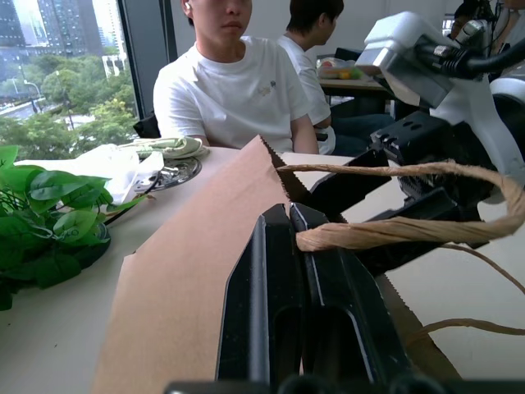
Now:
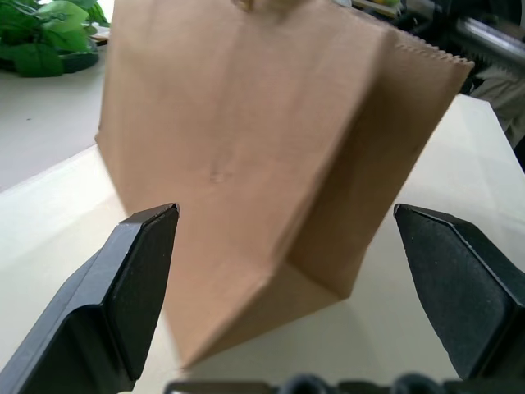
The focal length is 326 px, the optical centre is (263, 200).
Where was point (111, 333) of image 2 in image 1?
on the gripper
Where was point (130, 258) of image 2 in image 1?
on the gripper
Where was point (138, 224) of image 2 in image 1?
on the gripper
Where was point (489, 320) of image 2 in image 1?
on the gripper
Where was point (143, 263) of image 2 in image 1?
on the gripper
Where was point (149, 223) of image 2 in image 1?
on the gripper
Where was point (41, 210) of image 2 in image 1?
out of view
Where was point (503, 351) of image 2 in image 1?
on the gripper
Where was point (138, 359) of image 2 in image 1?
on the gripper
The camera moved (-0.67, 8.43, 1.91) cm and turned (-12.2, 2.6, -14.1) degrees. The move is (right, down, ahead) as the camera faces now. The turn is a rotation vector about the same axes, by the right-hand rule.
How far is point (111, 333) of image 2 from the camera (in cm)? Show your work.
Same point in image 1: it moves with the camera, so can't triangulate
Depth ~ 6.1 cm
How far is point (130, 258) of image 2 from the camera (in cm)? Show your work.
Same point in image 1: it moves with the camera, so can't triangulate
Depth ~ 6.7 cm
